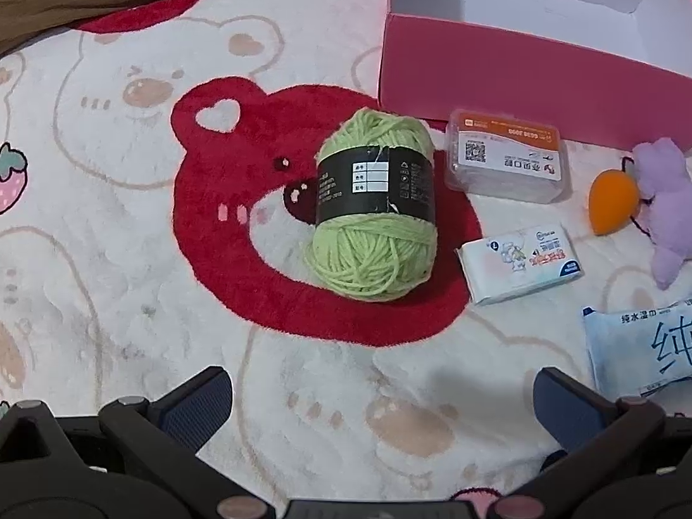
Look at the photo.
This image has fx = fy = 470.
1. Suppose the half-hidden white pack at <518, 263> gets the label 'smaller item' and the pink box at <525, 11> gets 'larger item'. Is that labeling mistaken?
No
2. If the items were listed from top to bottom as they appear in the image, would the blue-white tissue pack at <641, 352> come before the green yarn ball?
No
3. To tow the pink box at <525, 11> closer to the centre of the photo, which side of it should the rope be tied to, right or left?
Left
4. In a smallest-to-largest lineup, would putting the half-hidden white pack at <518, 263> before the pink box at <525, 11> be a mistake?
No
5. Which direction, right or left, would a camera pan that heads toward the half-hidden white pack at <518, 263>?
Right
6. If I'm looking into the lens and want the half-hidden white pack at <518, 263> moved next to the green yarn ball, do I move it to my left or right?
Right
